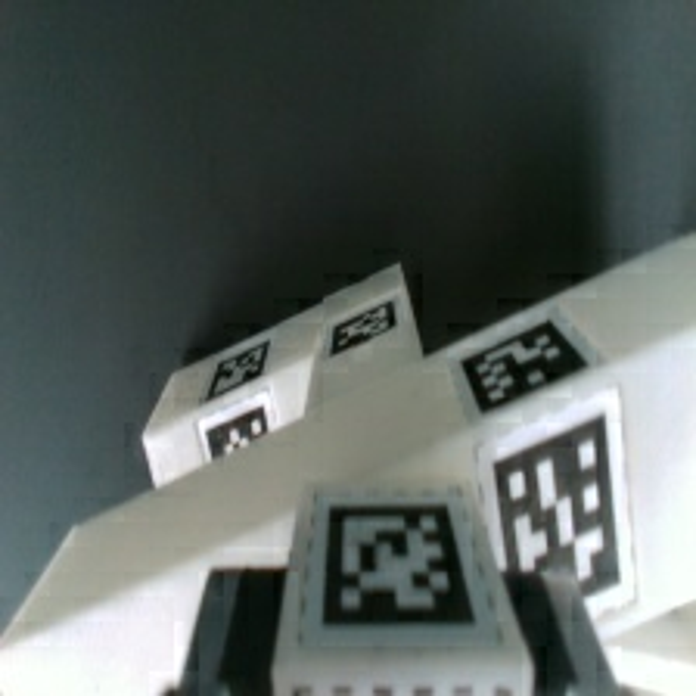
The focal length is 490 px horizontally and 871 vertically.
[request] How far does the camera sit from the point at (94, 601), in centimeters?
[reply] 9.6
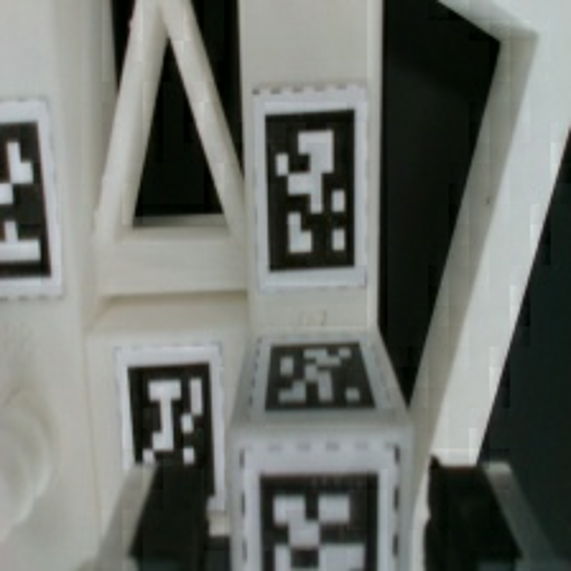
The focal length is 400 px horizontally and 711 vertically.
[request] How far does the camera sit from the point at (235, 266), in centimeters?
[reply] 10.1
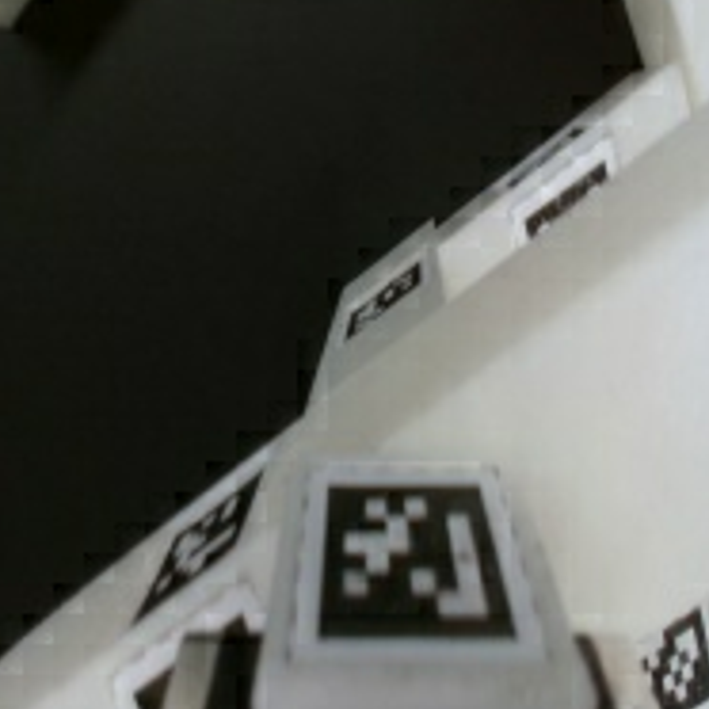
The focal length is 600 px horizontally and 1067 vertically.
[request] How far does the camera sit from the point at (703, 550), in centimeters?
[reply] 8.4
